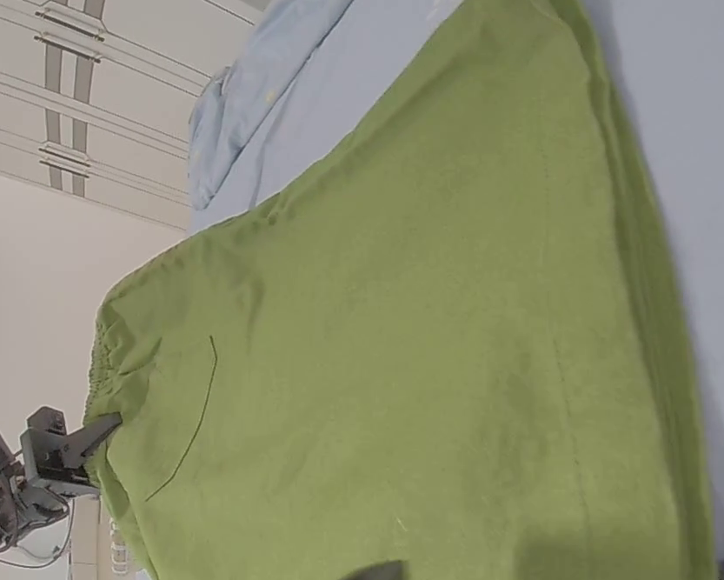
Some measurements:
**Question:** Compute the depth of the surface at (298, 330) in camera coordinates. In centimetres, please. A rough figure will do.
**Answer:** Looks like 25cm.

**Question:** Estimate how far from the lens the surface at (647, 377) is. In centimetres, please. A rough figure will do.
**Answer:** 8cm from the camera.

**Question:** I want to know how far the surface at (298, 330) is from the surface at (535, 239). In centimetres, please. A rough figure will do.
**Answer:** Straight line: 16cm.

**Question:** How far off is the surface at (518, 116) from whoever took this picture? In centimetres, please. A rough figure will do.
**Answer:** I'd estimate 14cm.

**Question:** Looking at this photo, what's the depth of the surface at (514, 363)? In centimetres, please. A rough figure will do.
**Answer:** Estimated at 11cm.

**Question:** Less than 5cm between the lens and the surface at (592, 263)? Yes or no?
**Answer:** No

